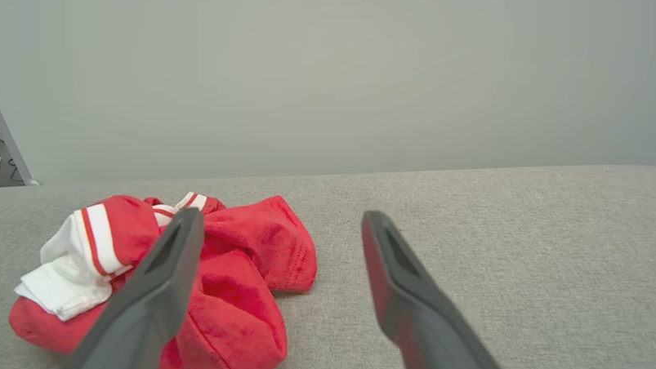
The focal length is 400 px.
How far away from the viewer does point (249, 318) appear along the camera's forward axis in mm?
204

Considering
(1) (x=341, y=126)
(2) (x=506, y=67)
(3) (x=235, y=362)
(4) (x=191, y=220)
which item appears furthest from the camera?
(1) (x=341, y=126)

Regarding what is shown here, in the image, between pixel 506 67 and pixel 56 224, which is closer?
pixel 56 224

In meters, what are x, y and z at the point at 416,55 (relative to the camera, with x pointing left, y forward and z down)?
(-0.121, 0.584, -0.180)

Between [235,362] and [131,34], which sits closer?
[235,362]

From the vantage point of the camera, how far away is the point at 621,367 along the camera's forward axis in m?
0.233

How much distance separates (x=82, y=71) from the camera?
0.637 meters

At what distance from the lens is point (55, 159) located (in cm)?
73.9

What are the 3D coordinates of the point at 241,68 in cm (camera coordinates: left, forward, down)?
(13.4, 61.0, -18.1)

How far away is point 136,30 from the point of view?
23.41 inches

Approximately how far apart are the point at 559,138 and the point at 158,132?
634 mm

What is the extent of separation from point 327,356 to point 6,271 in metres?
0.291

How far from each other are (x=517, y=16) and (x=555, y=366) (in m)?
0.461

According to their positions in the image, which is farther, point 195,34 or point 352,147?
point 352,147

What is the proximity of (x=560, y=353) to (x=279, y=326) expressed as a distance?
15.8cm

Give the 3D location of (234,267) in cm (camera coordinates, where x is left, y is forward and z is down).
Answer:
(5.7, 24.0, 5.1)

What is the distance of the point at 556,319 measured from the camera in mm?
263

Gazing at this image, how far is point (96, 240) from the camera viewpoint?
21.9 cm

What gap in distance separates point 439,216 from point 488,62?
31.2cm

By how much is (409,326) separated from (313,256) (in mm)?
214

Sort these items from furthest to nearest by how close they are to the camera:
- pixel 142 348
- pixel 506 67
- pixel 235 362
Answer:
pixel 506 67 > pixel 235 362 > pixel 142 348

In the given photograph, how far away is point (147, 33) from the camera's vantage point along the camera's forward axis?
595mm

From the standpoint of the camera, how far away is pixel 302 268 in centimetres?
27.9
